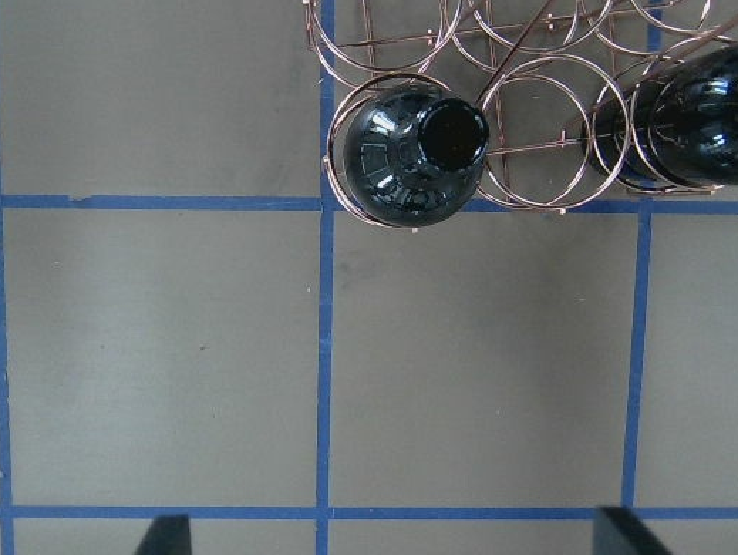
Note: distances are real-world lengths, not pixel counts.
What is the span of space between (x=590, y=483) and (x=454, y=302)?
0.180 metres

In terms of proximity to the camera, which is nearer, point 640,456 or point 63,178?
point 63,178

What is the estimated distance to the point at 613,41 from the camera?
0.484 meters

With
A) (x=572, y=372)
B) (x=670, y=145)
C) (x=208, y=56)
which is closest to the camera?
(x=670, y=145)

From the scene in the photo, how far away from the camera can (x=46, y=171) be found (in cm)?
47.3

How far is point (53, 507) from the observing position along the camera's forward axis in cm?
50.0

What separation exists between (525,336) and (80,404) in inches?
13.49

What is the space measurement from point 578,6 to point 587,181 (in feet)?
0.403

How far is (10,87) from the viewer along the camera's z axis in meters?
0.466

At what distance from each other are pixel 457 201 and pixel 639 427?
0.944 feet

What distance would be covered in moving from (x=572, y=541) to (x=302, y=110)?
39.3cm

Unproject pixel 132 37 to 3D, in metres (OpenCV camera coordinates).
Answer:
(-0.170, -0.173, 0.466)

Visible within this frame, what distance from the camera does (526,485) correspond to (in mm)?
517

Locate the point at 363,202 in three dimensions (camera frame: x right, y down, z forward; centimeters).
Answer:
(-0.3, -3.9, 34.3)

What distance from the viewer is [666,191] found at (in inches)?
17.83

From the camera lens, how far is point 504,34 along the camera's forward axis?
0.480 meters

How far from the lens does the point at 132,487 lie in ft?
1.646

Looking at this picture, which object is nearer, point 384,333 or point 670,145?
point 670,145

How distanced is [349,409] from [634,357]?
0.728 feet

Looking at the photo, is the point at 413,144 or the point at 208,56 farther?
the point at 208,56

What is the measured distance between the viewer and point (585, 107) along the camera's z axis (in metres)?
0.488

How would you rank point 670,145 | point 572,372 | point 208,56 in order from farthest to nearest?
point 572,372 > point 208,56 > point 670,145

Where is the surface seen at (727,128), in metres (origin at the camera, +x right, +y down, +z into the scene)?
(0.174, -0.072, 0.325)
